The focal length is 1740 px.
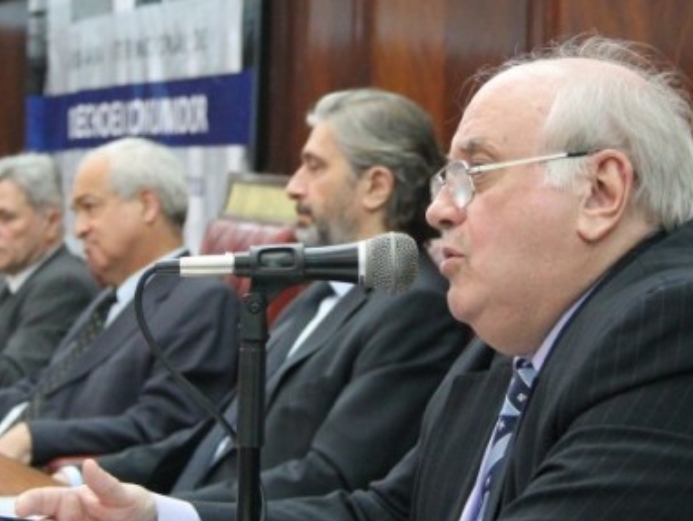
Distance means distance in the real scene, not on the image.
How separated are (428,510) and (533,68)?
0.54 m

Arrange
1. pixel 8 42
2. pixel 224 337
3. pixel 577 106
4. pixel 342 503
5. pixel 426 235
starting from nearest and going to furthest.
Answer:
pixel 577 106 → pixel 342 503 → pixel 426 235 → pixel 224 337 → pixel 8 42

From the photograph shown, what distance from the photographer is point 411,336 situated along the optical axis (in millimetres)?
2726

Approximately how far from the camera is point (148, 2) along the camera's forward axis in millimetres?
5315

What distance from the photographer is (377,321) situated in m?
2.77

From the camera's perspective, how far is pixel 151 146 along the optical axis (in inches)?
162

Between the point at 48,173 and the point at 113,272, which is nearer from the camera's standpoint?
the point at 113,272

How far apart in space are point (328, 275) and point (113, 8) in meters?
3.97

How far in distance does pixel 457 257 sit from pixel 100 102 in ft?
13.0

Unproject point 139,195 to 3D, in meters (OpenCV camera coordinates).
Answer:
(-0.48, -0.15, 4.01)

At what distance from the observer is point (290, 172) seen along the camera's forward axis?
475cm

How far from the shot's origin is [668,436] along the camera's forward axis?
1486 mm

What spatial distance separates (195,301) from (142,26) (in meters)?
1.91

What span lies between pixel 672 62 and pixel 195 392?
5.70 ft

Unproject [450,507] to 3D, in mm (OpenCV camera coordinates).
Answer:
(116, 276, 1945)

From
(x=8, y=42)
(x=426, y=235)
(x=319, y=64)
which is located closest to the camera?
(x=426, y=235)

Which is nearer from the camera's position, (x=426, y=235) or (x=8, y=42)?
(x=426, y=235)

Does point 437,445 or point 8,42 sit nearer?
point 437,445

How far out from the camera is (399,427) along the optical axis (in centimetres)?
270

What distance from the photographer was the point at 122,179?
4.02 m

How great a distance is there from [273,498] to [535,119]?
1086 mm

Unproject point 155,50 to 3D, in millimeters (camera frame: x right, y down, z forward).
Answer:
(-576, -634, 5256)

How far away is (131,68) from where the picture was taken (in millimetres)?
5438
